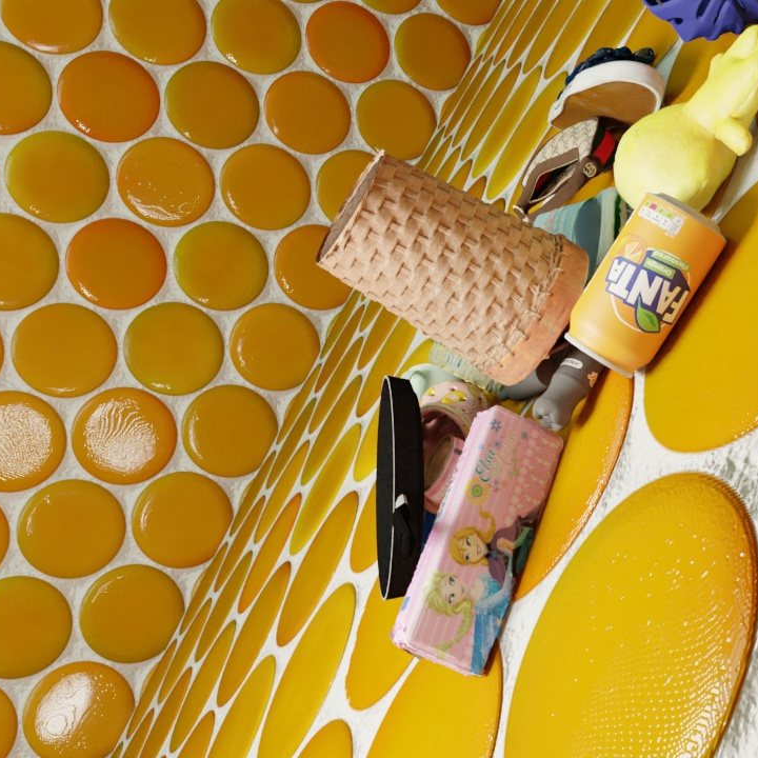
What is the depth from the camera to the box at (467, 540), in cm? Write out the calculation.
Opposite edges: (528, 419), (432, 661)
Actual size across the line of sight ≈ 23.2 cm
Size in pixels = sqrt((528 - 432)^2 + (661 - 419)^2) = 260 px
Focal length ≈ 970 px
Depth = focal length * actual size / size in pixels = 970 * 23.2 / 260 = 86.6 cm
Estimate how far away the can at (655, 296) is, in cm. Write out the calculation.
Opposite edges: (693, 208), (596, 361)
Actual size across the line of sight ≈ 15.0 cm
Size in pixels = sqrt((693 - 596)^2 + (361 - 208)^2) = 181 px
Depth = focal length * actual size / size in pixels = 970 * 15.0 / 181 = 80.4 cm
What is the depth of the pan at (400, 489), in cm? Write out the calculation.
Opposite edges: (400, 378), (400, 597)
Actual size across the line of sight ≈ 20.8 cm
Size in pixels = 597 - 378 = 219 px
Depth = focal length * actual size / size in pixels = 970 * 20.8 / 219 = 92.1 cm
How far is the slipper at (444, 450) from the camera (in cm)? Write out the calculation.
Opposite edges: (486, 393), (425, 510)
Actual size across the line of sight ≈ 14.5 cm
Size in pixels = sqrt((486 - 425)^2 + (510 - 393)^2) = 132 px
Depth = focal length * actual size / size in pixels = 970 * 14.5 / 132 = 106.6 cm
